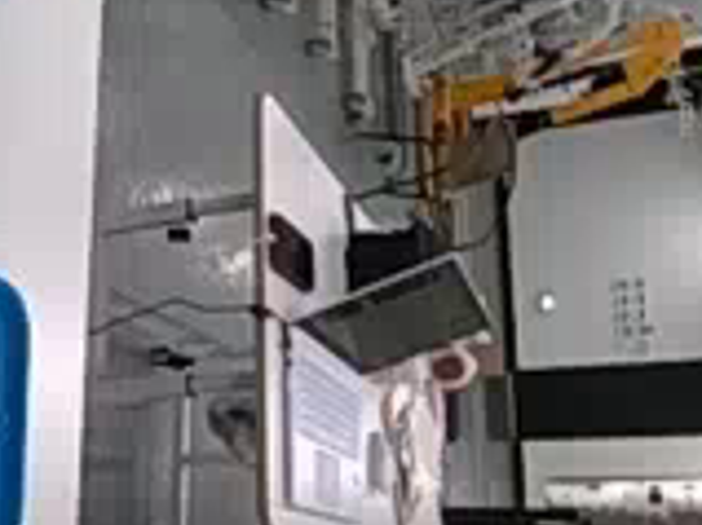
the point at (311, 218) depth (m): 1.5
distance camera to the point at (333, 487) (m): 1.4
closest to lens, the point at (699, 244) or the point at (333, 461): point at (333, 461)
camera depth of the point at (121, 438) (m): 2.2
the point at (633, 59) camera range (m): 6.4
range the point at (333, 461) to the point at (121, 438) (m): 1.0
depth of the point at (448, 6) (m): 5.7
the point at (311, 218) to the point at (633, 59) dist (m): 5.3
